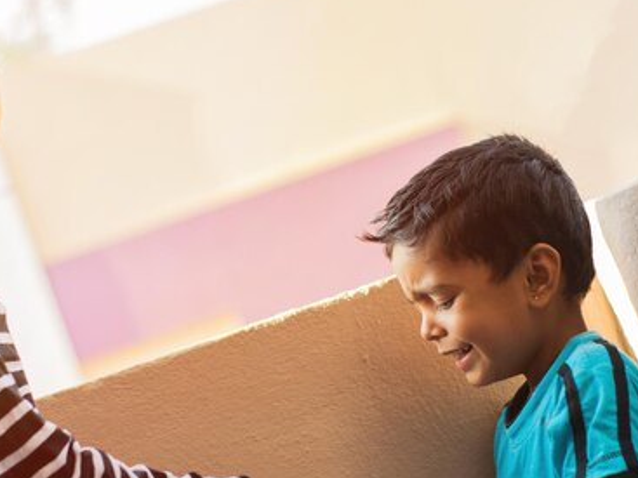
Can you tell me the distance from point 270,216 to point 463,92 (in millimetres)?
1560

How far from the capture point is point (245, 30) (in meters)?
6.99

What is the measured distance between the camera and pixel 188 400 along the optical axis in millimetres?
1214

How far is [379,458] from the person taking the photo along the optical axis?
50.2 inches

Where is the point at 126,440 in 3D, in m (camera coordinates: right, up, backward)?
(-0.23, -0.24, -1.19)

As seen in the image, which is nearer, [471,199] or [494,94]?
[471,199]

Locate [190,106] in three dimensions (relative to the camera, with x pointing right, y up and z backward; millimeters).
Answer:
(-893, 916, -7074)

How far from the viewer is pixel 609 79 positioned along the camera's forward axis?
6980 mm

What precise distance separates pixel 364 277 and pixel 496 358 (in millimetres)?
5793

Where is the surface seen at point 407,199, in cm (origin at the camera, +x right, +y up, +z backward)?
(10, 5, -120)

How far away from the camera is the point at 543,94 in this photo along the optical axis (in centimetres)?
672

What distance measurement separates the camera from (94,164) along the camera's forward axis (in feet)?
22.6

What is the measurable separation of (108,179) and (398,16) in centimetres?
226

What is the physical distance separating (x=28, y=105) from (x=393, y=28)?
2.52 meters

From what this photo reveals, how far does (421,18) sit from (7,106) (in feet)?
9.33

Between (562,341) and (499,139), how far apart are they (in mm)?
256

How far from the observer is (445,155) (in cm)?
123

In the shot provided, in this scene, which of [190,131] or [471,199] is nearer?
[471,199]

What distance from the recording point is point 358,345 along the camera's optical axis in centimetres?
127

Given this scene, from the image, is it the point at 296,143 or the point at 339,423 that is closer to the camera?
the point at 339,423

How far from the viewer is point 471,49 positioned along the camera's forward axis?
696 cm
